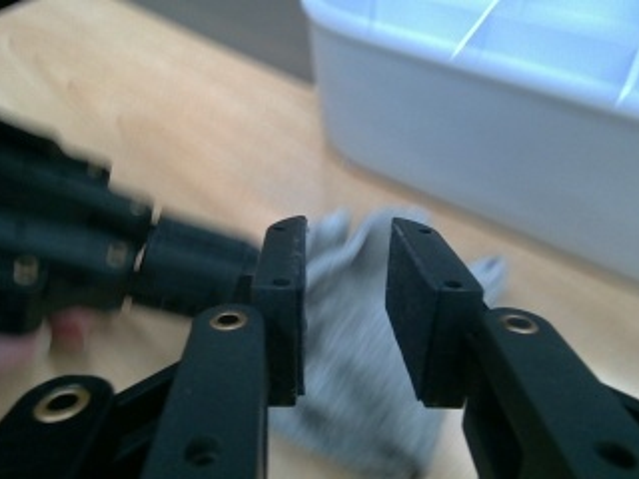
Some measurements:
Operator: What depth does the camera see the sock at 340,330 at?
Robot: Roughly 158 mm.
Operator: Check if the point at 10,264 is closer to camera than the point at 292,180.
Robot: yes
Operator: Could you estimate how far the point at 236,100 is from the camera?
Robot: The depth is 253 mm.
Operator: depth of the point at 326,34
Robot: That's 160 mm.
